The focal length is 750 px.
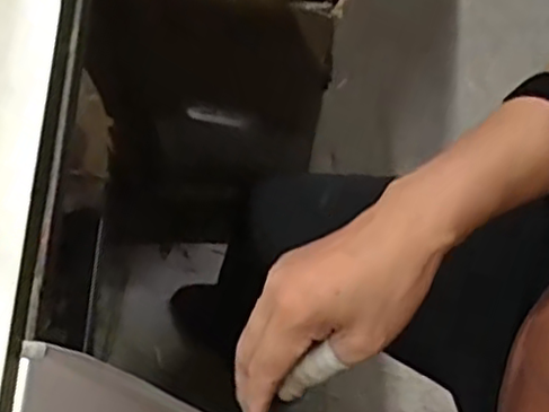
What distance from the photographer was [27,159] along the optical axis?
16.44 inches

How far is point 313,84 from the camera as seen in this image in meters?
0.990

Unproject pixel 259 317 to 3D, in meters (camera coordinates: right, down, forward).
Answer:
(-0.008, 0.060, 0.390)

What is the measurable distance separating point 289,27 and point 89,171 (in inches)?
11.54

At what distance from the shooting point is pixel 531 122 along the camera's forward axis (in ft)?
1.319

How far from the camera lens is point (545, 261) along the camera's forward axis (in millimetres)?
503

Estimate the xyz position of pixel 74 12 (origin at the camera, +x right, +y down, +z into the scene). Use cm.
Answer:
(-12.0, -11.3, 47.6)

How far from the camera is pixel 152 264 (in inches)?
46.11

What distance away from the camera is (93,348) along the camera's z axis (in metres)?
1.149

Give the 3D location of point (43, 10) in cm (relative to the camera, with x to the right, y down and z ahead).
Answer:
(-13.5, -11.1, 46.1)

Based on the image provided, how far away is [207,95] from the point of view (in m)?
1.061

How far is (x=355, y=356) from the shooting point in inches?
14.96

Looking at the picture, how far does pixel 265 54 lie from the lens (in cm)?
96.0
